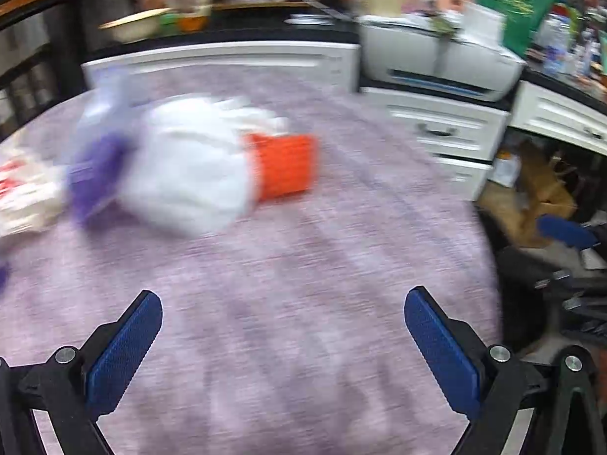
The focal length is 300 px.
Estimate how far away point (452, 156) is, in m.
0.769
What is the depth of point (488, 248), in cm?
21.6
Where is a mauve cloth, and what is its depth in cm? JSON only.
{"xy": [282, 269], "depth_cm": 21.2}
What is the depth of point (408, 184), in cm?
27.5
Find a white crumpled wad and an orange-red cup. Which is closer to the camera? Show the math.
White crumpled wad: at (189, 175), depth ≈ 21.6 cm
Orange-red cup: at (285, 168), depth ≈ 25.2 cm
Compare the depths: 21.6 < 25.2
Answer: white crumpled wad
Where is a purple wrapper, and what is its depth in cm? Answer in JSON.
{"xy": [97, 170], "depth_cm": 16.7}
